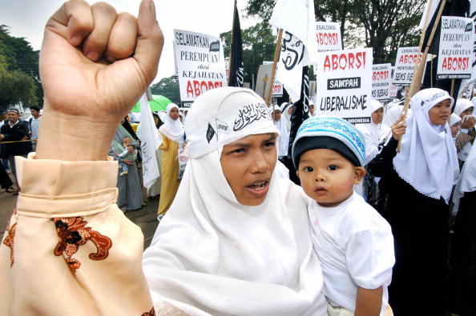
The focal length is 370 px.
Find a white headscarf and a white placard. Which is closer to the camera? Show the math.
White headscarf: pixel (428, 149), depth ≈ 254.3 cm
White placard: pixel (344, 85), depth ≈ 286.3 cm
Comparison: 254.3 < 286.3
Closer to the camera: white headscarf
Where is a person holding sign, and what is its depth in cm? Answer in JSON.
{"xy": [170, 157], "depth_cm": 450.5}
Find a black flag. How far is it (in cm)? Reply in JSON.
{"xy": [298, 120], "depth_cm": 307.1}
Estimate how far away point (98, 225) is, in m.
1.01
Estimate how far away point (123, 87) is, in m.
1.04
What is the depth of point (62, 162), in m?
0.99
